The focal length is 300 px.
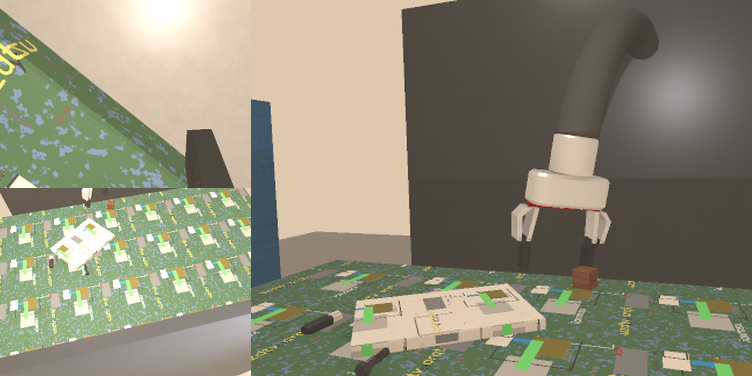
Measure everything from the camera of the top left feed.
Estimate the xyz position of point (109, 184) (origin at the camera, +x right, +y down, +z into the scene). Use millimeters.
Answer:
(-8, 51, 172)

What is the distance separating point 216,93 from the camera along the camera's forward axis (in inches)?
38.98

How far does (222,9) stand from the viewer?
894 mm

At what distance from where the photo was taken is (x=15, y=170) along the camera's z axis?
182 millimetres

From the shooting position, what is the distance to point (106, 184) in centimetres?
17.2

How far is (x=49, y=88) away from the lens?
15.8 cm

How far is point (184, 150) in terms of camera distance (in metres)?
1.09

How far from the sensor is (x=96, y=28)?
100.0 cm

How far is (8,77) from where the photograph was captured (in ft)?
0.53

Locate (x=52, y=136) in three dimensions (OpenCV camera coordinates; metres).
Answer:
(-0.038, 0.023, 0.168)

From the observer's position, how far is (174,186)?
16.4cm

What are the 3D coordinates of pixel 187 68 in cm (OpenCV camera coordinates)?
(20.7, -8.3, 98.2)
